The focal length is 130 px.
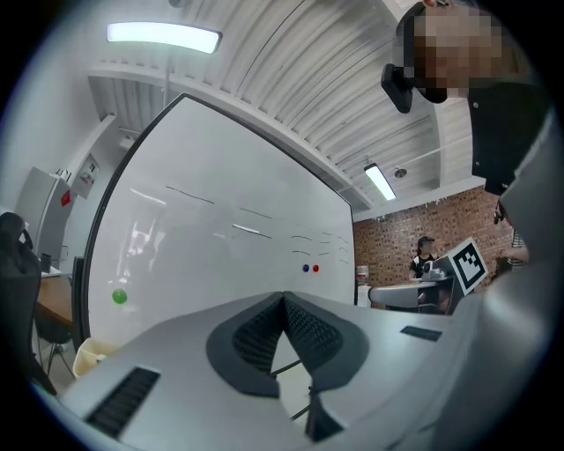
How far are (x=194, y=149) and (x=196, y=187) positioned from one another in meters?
0.13

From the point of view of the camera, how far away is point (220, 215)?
1.140ft

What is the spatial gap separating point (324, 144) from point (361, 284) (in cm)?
321.2

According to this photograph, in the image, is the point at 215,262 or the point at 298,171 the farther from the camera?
the point at 298,171

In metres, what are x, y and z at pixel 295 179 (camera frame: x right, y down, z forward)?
(0.063, -0.211, 0.610)

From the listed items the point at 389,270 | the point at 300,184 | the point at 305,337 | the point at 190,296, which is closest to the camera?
the point at 305,337

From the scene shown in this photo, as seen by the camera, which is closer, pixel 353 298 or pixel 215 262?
pixel 215 262

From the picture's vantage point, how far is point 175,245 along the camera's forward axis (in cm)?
25.8

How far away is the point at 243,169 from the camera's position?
0.43 meters

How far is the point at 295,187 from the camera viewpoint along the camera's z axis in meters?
0.60

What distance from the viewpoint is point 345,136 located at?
1.70 meters

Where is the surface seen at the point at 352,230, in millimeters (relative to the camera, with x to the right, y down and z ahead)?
(561, 53, 984)

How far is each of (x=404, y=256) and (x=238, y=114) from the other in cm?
407.6

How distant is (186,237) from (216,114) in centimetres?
45.6

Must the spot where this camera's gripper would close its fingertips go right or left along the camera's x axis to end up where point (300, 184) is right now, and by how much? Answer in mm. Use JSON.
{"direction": "right", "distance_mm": 78}

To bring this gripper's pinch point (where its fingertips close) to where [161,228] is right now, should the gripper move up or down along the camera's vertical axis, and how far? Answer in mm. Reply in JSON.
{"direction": "up", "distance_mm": 42}

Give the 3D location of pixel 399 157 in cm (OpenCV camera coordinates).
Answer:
(208.4, -118.5, 176.0)

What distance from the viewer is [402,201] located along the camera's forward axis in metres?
2.73

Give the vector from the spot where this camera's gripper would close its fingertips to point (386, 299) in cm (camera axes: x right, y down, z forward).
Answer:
(13.1, 4.9, 2.7)

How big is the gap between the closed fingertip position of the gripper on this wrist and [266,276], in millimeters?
319

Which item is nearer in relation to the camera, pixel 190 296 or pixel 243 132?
pixel 190 296

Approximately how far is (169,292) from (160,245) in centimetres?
10.9

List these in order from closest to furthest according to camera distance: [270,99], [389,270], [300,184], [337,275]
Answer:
[300,184]
[337,275]
[270,99]
[389,270]

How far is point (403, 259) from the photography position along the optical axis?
238.0 centimetres

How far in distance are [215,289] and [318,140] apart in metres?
2.25

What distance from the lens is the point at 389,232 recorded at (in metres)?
2.81

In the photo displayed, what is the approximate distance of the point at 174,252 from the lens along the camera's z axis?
253mm
